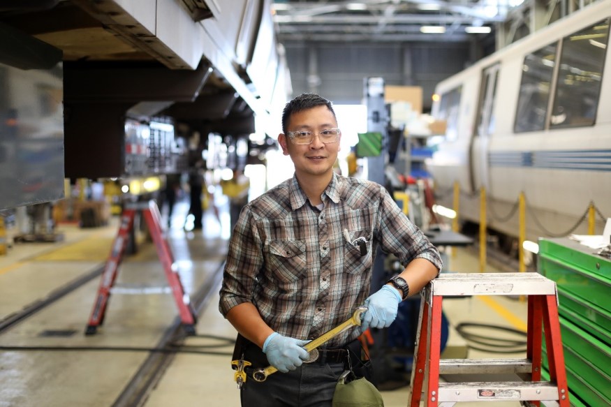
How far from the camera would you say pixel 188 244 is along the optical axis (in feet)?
37.4

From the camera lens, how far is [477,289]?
2.41 meters

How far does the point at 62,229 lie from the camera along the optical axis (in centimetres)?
1362

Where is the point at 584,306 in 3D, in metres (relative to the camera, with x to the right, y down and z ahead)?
(1.42, 0.52, 3.13)

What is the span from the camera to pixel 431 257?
233 cm

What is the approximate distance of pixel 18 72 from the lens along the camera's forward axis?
88.6 inches

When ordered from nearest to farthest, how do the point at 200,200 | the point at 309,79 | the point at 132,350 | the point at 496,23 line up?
the point at 132,350, the point at 200,200, the point at 496,23, the point at 309,79

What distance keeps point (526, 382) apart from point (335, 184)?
3.55 feet

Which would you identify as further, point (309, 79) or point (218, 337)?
point (309, 79)

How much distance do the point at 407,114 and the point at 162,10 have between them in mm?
5749

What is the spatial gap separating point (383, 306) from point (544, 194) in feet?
17.2

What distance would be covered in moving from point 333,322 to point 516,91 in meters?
6.64

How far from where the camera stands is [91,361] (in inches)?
200

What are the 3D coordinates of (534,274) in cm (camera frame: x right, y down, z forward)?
(96, 30, 258)

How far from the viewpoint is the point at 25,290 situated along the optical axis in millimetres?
7652

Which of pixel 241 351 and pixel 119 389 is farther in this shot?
pixel 119 389

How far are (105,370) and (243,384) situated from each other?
2939mm

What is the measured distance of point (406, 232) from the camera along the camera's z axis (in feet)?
7.77

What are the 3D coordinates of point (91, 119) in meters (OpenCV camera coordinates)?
(-1.52, -0.59, 4.36)

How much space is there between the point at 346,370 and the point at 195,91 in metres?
2.25

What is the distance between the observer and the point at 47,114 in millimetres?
2541

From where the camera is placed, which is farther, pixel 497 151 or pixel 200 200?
pixel 200 200

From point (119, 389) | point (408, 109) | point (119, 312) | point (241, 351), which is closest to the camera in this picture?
point (241, 351)
